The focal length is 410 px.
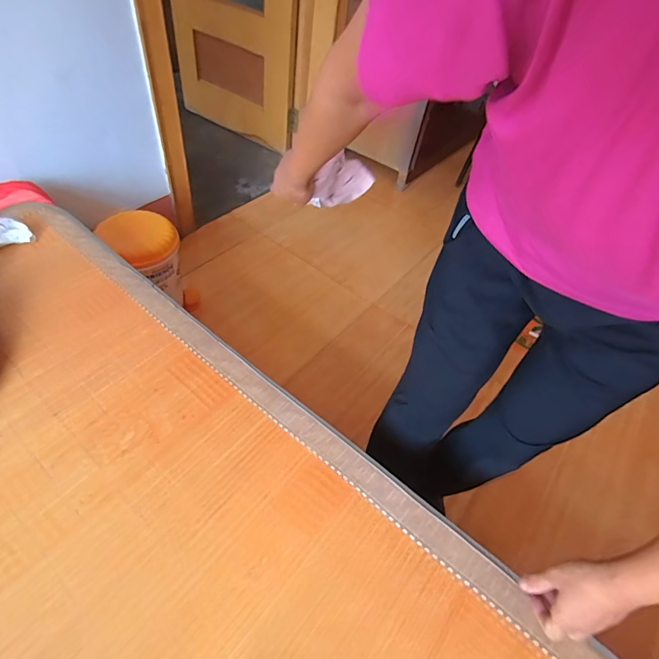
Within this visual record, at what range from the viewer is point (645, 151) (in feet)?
0.701

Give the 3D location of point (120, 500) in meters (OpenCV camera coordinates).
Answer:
(-0.312, 0.254, 0.597)

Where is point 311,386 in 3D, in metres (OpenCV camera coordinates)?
(-0.059, 0.172, 1.242)

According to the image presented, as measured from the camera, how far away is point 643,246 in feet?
0.840

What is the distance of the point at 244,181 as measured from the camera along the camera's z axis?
192.4cm

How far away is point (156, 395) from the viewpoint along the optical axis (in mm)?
706

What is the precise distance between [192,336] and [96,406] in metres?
0.208

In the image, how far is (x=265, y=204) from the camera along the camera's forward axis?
1840mm

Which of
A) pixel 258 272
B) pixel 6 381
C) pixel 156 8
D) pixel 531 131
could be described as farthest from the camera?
pixel 258 272

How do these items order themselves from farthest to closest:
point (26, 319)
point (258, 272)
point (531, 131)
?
1. point (258, 272)
2. point (26, 319)
3. point (531, 131)

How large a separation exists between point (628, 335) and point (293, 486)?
49.5 cm

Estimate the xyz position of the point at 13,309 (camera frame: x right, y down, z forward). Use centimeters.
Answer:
(-62.0, -3.8, 77.2)

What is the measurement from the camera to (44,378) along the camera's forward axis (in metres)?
0.695

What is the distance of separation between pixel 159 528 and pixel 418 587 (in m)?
0.369

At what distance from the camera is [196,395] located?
2.347ft

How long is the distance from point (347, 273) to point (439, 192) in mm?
715

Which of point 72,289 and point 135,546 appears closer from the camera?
point 135,546

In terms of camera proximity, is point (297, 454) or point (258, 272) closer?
point (297, 454)

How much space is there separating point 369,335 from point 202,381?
768mm

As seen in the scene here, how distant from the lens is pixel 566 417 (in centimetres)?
61.1

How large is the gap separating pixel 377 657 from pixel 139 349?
2.003 feet

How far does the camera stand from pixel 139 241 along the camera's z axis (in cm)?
114.3

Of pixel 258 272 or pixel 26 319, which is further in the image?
pixel 258 272
